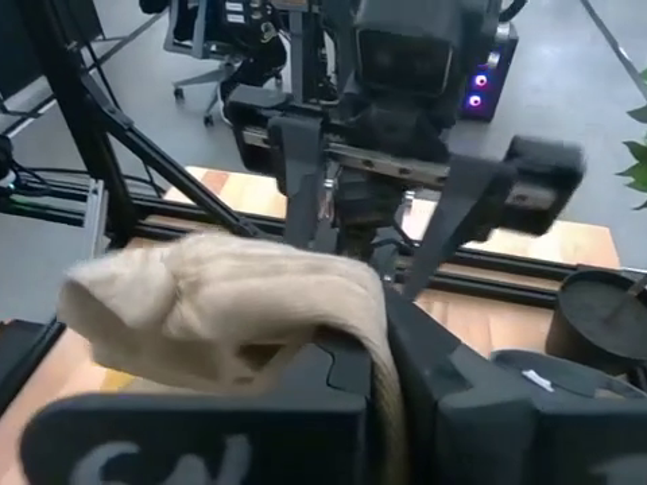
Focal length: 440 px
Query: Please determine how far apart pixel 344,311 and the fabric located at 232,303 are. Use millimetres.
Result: 28 mm.
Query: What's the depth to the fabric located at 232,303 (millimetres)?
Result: 99 mm.
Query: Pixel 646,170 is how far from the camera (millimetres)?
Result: 316 mm.
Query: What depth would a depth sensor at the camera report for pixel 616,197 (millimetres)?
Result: 2136 mm.
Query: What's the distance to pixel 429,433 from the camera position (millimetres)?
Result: 63 mm.
